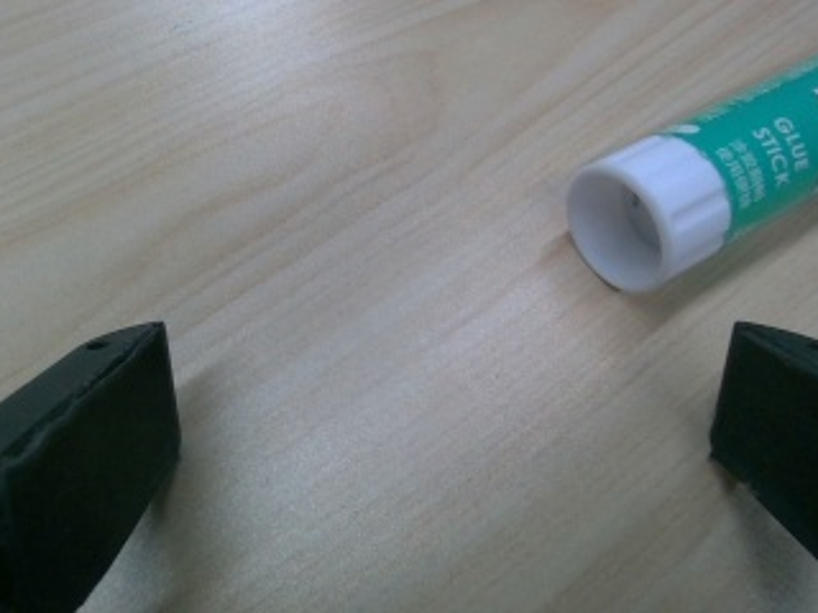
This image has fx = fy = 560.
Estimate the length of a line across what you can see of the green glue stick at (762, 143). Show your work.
True size ≈ 2.2 cm
Endpoints: (739, 96), (792, 204)
Size in the image = √((792 - 739)² + (204 - 96)²) = 120 px
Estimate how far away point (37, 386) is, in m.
0.066
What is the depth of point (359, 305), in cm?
11.3
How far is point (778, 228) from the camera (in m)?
0.120
